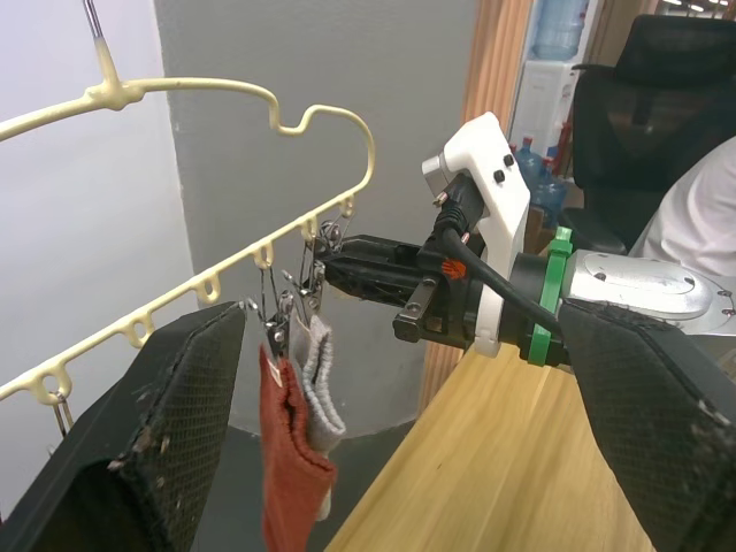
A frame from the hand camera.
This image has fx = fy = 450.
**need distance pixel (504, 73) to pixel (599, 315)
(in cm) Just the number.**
37.5

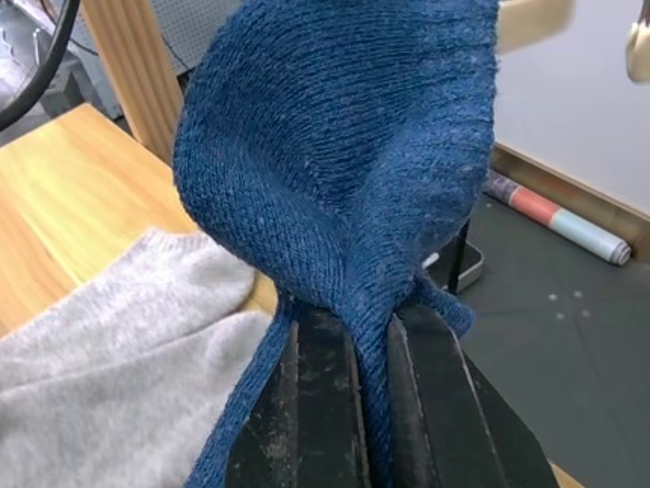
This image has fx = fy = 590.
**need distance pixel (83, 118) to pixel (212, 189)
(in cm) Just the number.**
46.5

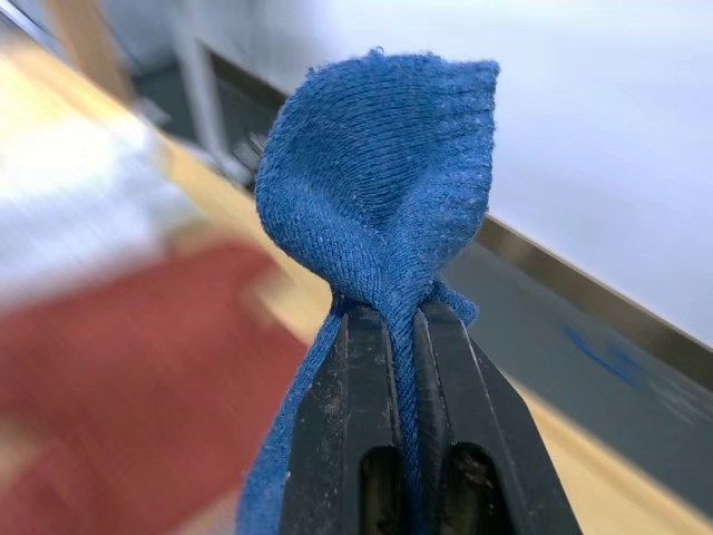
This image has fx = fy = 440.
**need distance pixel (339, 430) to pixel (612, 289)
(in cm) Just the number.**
105.6

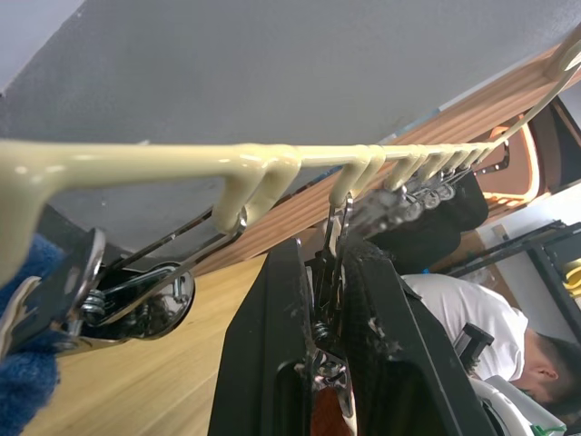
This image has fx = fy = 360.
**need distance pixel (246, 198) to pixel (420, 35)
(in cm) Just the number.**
69.7

